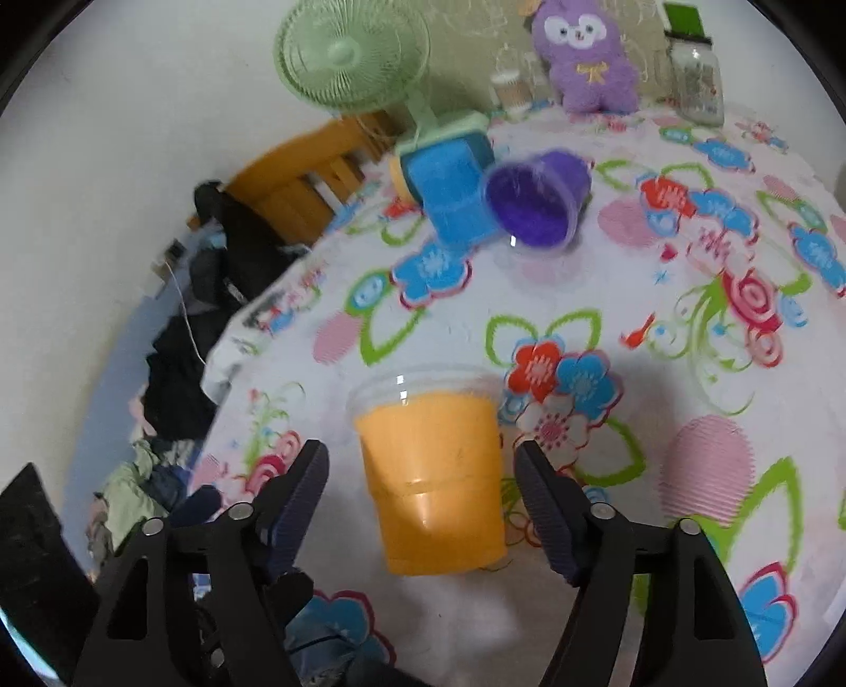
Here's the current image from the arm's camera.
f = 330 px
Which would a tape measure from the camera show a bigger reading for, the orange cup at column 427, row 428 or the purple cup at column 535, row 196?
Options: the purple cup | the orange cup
the purple cup
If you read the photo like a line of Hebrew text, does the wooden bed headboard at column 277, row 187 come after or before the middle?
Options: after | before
after
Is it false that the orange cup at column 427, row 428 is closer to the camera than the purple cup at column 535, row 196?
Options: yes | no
no
